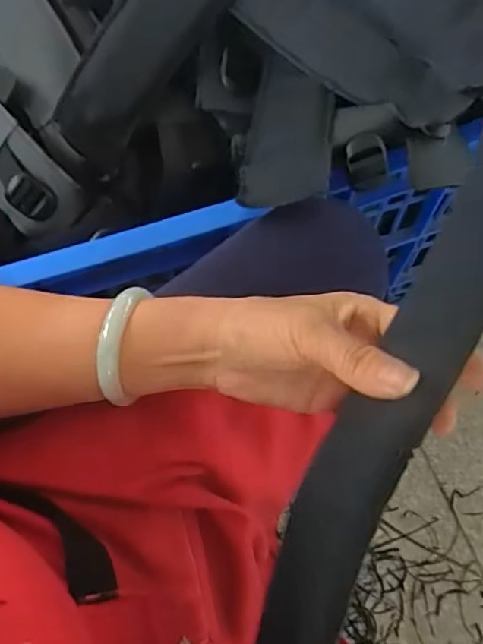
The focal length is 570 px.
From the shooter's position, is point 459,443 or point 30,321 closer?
point 30,321

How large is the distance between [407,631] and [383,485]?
1.912 ft

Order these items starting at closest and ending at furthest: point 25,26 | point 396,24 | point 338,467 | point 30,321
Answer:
point 338,467
point 30,321
point 396,24
point 25,26

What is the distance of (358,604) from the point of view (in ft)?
2.364

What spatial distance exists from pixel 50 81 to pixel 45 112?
0.027 meters

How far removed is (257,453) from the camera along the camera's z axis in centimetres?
36.8

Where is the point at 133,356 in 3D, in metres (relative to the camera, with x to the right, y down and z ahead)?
(-0.062, 0.022, 0.320)

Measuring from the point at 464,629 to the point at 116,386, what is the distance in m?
0.632

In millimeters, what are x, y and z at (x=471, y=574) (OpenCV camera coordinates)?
(309, 342, 737)

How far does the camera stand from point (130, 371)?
1.060 ft

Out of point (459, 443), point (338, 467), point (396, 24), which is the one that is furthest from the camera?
point (459, 443)

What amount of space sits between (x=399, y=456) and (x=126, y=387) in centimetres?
16.0

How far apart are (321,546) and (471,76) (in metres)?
0.366

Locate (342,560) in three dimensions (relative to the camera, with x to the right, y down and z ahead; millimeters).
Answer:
(46, 110, 250)

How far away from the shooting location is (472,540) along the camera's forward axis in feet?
2.491

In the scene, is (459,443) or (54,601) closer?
(54,601)

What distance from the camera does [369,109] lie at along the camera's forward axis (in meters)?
0.447

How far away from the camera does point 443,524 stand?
771 millimetres

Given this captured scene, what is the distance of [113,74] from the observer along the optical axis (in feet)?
1.673

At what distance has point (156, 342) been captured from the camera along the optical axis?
314mm

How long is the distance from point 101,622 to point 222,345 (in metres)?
0.155

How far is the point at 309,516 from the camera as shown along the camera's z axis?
0.909ft
